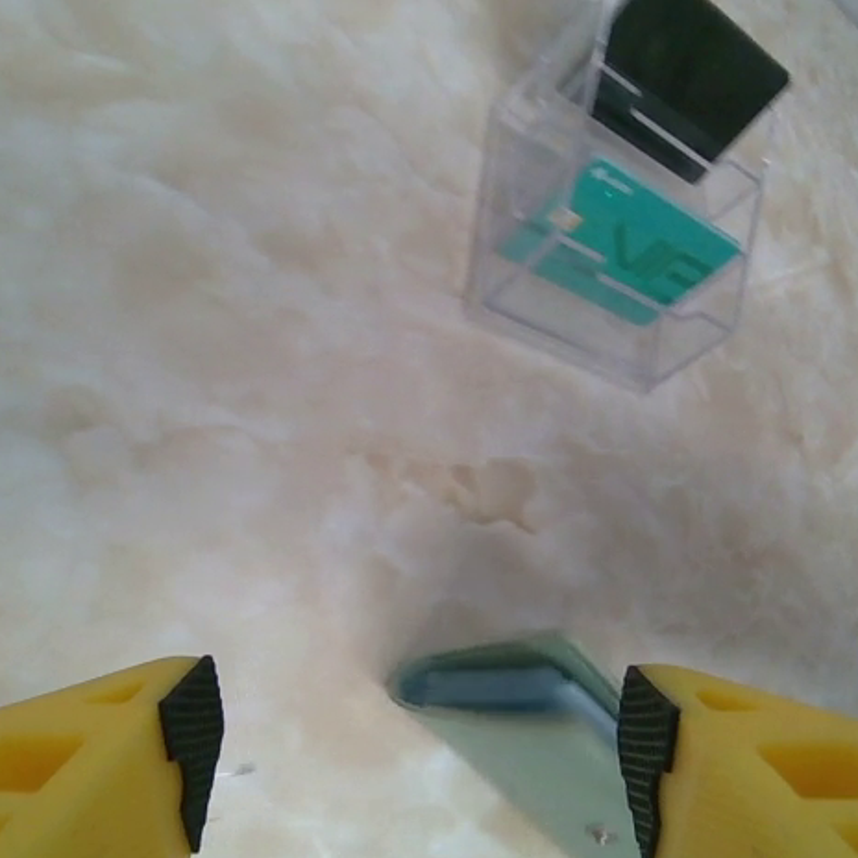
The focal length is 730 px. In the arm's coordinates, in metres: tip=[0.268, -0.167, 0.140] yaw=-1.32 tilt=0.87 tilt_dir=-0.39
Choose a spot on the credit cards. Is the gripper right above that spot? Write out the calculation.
Credit cards: at (631, 239)
Spot straight below the gripper: (142, 635)
Offset right in the image ≈ 0.161 m
Offset up in the image ≈ 0.146 m
Image right, in the arm's axes = (cos(yaw), sin(yaw)) = (cos(-1.32), sin(-1.32)) = (0.248, -0.969)
Image up, in the arm's axes = (-sin(yaw), cos(yaw)) = (0.969, 0.248)
Move = offset right × image right + offset up × image up = 0.161 × (0.248, -0.969) + 0.146 × (0.969, 0.248) = (0.181, -0.120) m
New position = tip + move = (0.268, -0.167) + (0.181, -0.120) = (0.449, -0.287) m
Distance to move = √(0.181² + (-0.120)²) = 0.217 m
Lined up (within 0.02 m)? 0.217 ≥ 0.02, so no
